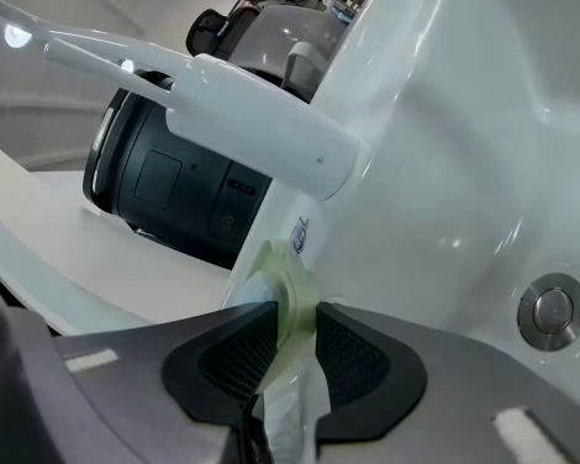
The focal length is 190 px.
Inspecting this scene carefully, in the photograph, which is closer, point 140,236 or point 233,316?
point 233,316

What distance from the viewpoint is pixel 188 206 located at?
514 mm

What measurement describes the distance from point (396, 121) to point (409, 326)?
0.349 ft

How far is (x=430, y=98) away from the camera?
7.7 cm

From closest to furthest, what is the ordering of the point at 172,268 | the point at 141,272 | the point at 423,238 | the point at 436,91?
the point at 436,91, the point at 423,238, the point at 141,272, the point at 172,268

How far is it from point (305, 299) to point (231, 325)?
46 mm

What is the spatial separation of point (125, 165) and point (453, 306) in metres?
0.764

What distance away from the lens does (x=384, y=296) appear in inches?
4.96

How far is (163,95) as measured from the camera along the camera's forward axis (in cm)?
8.2

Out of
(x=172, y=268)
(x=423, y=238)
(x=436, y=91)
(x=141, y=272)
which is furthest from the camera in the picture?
(x=172, y=268)

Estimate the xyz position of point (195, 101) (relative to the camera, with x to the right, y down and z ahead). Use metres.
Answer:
(-0.053, -0.070, 0.082)

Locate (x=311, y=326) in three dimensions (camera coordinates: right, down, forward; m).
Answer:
(0.013, 0.057, 0.107)

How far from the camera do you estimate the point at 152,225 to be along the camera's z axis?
0.517 m

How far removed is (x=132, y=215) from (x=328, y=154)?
663 millimetres

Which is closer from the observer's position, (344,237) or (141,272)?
(344,237)

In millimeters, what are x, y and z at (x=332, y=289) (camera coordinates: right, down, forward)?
(29, 40, 127)

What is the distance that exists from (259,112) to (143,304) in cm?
42.0

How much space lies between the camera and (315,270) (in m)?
0.123

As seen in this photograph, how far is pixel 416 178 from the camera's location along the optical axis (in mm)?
96

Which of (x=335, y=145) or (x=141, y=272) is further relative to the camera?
(x=141, y=272)

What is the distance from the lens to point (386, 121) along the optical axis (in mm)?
87

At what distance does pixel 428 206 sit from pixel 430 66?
0.088m

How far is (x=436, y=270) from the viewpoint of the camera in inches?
4.55
